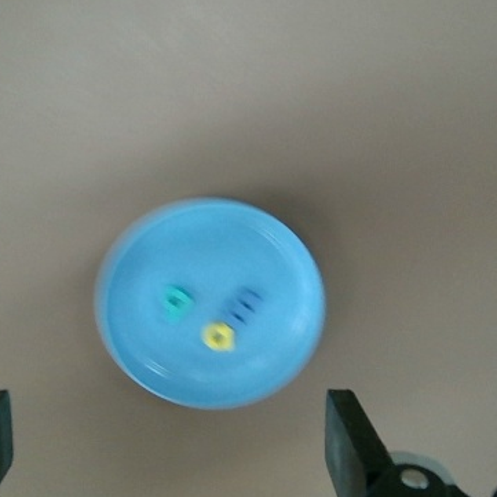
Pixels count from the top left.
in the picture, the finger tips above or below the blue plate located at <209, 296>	Below.
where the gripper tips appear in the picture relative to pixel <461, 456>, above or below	Above.
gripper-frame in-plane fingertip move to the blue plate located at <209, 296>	1.5cm right, then 5.5cm down.
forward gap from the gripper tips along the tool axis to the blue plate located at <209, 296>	32.4cm.
